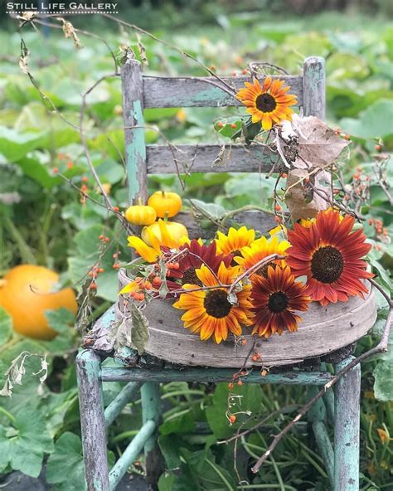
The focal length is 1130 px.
the yellow mini pumpkin seen at (171, 229) end-to-end length (m) = 0.07
the yellow mini pumpkin seen at (171, 229) depth value (m) = 1.78
true distance the yellow mini pumpkin seen at (171, 229) to the weathered wooden chair back seen at (200, 153) (m) = 0.17
the chair backrest slat seen at (201, 90) size along longest axis (m) = 0.26
distance camera to the orange mini pumpkin seen at (165, 203) (m) = 1.84
the orange mini pumpkin seen at (165, 203) - width (m) = 0.05
